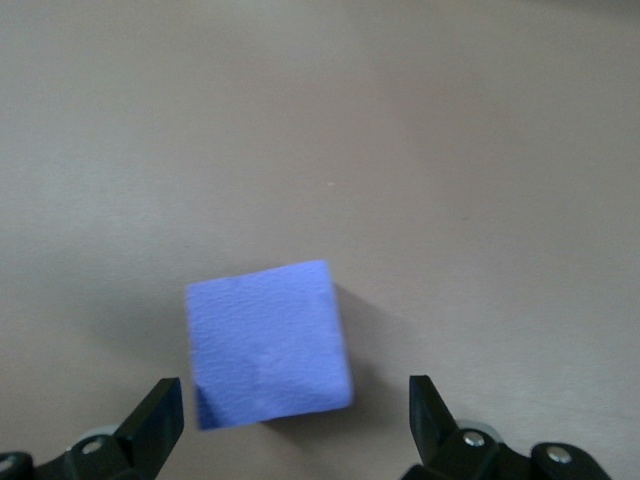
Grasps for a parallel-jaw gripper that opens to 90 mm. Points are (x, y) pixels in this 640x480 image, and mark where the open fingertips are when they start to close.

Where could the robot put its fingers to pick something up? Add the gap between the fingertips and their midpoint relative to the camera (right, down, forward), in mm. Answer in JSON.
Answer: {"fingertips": [[230, 439], [327, 261]], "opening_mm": 90, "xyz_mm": [-19, 48, 178]}

